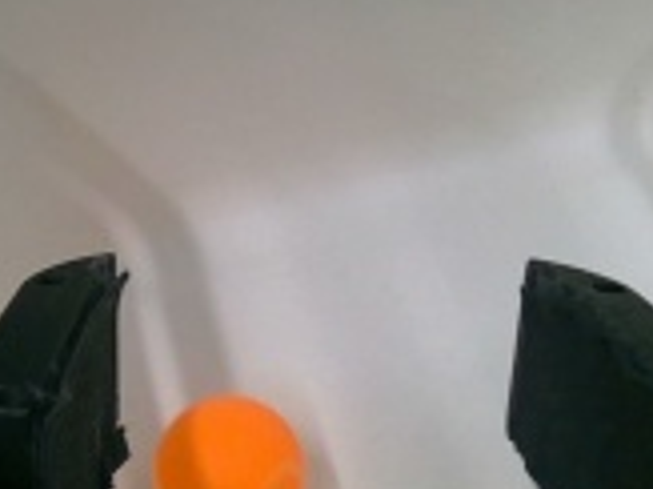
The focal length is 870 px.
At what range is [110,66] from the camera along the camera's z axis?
0.227 metres

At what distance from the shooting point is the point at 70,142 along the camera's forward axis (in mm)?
241

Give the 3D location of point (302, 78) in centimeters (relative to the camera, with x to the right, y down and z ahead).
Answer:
(-0.8, -4.9, 25.9)

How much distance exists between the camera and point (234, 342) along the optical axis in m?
0.276

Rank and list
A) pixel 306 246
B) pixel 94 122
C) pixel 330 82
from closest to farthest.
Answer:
1. pixel 94 122
2. pixel 330 82
3. pixel 306 246

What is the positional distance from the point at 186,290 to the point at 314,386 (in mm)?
52

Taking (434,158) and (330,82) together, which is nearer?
(330,82)

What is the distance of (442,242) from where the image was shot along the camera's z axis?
29.6 cm

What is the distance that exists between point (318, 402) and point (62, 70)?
0.407 ft

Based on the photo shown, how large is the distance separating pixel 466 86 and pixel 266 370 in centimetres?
11.1

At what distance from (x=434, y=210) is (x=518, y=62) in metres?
0.055

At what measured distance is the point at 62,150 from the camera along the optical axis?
241 millimetres

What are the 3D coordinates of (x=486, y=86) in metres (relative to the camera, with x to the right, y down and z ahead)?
(0.051, -0.051, 0.290)

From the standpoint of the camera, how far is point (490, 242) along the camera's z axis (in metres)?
0.297

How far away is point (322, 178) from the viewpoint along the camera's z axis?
29.5 cm

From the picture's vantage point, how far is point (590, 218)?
0.304 meters

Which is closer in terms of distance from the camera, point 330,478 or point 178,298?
point 330,478

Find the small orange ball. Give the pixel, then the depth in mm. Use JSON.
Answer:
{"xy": [226, 470], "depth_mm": 232}
